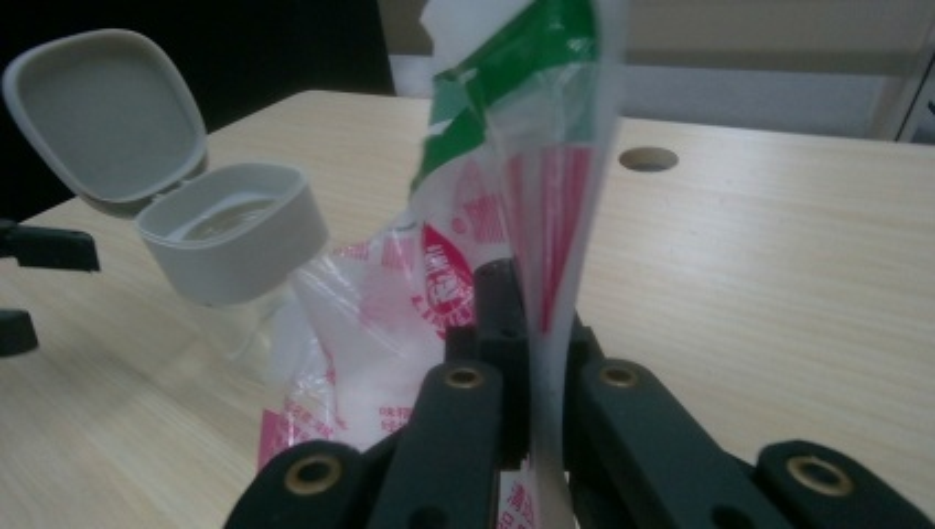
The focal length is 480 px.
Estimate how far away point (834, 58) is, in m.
1.288
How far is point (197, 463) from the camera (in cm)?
24.4
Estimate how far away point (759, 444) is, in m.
0.211
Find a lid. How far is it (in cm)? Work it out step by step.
Position in the image: (98, 98)
Edges: (41, 157), (174, 70)
Size in the image = √((174 - 41)² + (157 - 70)²) = 159 px
True size ≈ 7.7 cm
Depth = focal length × true size / size in the image = 480 × 7.7 / 159 = 23.2 cm
